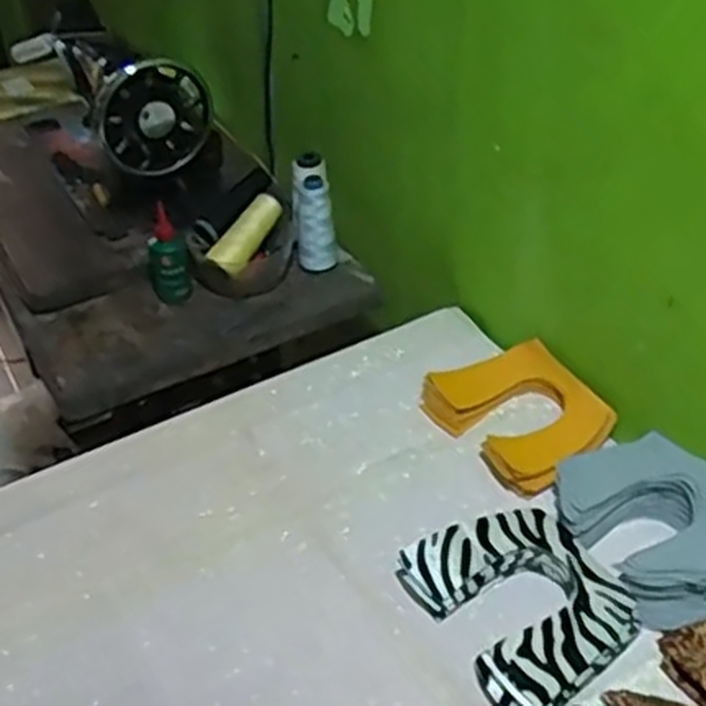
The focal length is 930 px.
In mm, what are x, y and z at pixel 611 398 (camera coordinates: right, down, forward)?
(233, 41, 852)

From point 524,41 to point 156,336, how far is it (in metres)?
0.49

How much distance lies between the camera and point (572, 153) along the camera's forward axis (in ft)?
2.66

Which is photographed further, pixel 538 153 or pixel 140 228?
pixel 140 228

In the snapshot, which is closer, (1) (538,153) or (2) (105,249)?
(1) (538,153)

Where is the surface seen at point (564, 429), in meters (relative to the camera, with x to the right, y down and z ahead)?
(0.189, 0.069, 0.847)

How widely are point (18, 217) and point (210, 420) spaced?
0.49 m

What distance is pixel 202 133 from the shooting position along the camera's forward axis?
3.579 feet

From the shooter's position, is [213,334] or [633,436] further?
[213,334]

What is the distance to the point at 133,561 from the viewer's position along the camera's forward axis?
77.5 centimetres

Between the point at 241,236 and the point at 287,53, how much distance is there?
27.0cm

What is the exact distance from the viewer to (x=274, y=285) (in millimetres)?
1077

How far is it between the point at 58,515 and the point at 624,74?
0.59m

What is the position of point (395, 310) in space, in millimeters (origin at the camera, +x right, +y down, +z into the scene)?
(49, -50, 1090)

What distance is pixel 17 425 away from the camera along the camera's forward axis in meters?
1.77

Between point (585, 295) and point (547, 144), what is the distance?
0.14 meters

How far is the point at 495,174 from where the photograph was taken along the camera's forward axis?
900 mm

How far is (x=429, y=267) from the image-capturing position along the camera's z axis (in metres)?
1.05

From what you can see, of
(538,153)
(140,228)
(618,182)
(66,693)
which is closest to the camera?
(66,693)

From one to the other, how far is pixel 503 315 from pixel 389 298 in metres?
0.18

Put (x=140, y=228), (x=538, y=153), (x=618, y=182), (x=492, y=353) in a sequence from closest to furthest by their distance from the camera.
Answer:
(x=618, y=182)
(x=538, y=153)
(x=492, y=353)
(x=140, y=228)

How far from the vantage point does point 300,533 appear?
2.606ft

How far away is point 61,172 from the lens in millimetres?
1224
